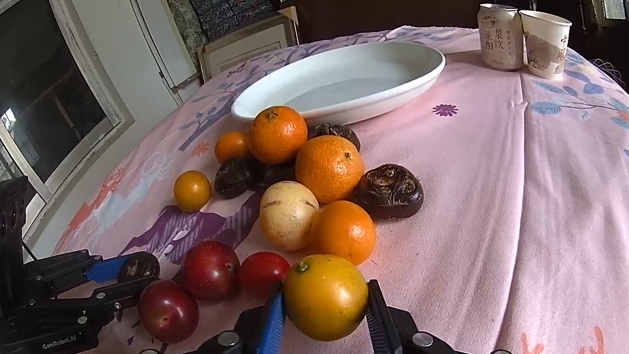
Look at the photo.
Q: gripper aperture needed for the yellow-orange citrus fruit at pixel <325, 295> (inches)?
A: Around 1.2 inches.
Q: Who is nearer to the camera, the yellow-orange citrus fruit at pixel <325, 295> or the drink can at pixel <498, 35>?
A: The yellow-orange citrus fruit.
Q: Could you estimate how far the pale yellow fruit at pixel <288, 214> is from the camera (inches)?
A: Around 5.9 inches.
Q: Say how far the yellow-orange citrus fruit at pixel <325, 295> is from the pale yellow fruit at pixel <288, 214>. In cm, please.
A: Around 6.8 centimeters.
